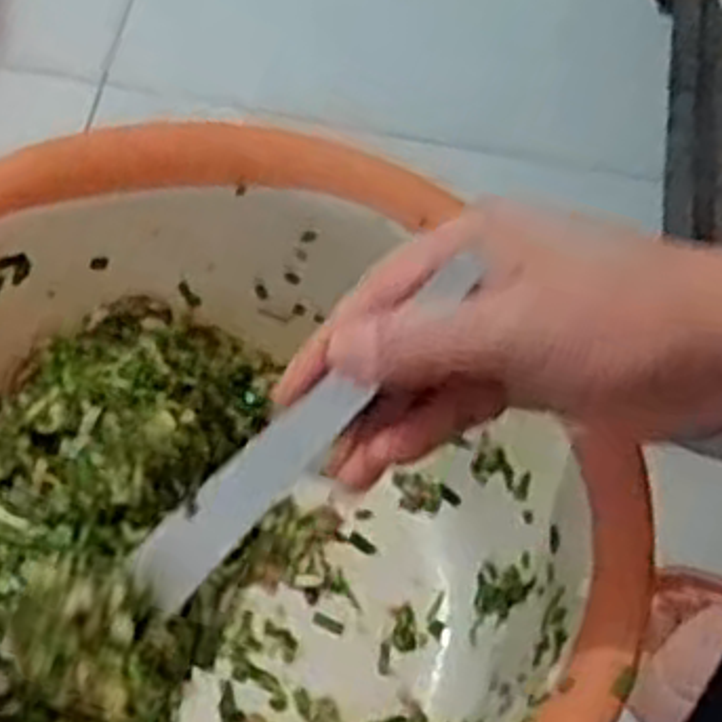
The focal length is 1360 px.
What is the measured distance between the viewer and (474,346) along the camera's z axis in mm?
366

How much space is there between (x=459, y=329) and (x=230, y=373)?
20.3 centimetres

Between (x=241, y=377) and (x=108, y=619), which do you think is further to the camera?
(x=241, y=377)

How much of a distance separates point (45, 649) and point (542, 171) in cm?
77.9

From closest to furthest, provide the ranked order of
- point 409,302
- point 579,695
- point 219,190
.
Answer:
point 409,302
point 579,695
point 219,190

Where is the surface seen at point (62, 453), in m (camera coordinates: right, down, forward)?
(-0.110, 0.034, 0.500)

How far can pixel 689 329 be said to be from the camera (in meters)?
0.36

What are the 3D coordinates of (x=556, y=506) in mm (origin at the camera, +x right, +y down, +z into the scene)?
(68, 51, 476)

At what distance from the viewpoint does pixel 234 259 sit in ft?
1.75

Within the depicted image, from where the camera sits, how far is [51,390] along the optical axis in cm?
51.4

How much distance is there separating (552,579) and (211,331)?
0.18 metres

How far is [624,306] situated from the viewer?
362 millimetres

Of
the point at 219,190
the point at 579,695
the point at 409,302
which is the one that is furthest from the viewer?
the point at 219,190

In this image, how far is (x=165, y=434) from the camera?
505 millimetres

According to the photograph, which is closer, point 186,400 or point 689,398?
point 689,398

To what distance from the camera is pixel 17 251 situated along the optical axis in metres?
0.51

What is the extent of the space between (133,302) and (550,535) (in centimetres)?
19.1

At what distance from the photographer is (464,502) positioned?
1.764ft

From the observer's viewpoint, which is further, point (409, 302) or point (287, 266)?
point (287, 266)

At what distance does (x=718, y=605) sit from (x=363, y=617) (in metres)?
0.38

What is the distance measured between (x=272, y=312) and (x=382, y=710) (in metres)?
0.16

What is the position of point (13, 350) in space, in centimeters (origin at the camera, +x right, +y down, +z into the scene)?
(-13.7, -0.4, 53.4)

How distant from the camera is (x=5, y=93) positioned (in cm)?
110.3
